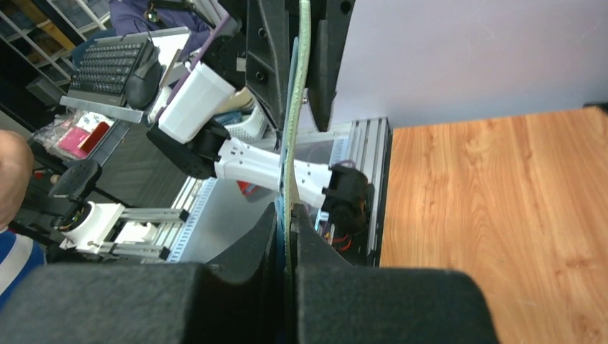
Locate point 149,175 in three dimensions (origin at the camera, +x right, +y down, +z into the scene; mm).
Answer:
(-1272, 48, 2576)

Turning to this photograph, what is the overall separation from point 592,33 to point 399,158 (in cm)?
38.5

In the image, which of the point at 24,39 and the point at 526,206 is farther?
the point at 24,39

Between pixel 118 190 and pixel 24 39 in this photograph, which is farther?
pixel 24 39

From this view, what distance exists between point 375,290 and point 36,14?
494.7 centimetres

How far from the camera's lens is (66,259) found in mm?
881

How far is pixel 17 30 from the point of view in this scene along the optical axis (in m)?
3.61

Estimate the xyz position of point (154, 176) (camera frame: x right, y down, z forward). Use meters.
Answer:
(-1.217, 0.054, 2.549)

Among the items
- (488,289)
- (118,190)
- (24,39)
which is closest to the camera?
(488,289)

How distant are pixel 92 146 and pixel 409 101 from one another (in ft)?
10.91

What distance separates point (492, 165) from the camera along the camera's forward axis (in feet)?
1.93

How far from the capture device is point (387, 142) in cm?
75.3

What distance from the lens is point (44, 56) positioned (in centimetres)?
385.5

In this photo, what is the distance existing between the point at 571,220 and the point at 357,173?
13.33 inches

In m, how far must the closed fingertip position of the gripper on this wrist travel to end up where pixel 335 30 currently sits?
0.11

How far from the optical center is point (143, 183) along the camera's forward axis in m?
2.55

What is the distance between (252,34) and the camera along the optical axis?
20.7cm

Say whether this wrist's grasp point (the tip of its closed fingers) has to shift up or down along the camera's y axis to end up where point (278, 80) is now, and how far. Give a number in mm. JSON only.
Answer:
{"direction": "up", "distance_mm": 70}

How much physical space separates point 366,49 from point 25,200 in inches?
38.14

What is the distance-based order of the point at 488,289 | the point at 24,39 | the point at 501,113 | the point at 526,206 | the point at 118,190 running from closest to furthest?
the point at 488,289 → the point at 526,206 → the point at 501,113 → the point at 118,190 → the point at 24,39

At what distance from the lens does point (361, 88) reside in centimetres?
73.1

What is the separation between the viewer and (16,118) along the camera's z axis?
3133 mm

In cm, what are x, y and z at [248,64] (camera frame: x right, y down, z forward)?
(-3.7, -7.5, 21.9)

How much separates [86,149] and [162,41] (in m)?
3.06

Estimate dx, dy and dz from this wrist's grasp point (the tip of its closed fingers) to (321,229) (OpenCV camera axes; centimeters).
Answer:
(4.8, 10.2, 48.4)

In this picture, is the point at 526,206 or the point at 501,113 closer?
the point at 526,206

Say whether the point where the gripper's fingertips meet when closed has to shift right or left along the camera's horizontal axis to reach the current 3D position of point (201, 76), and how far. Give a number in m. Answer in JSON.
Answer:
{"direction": "left", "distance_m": 0.115}
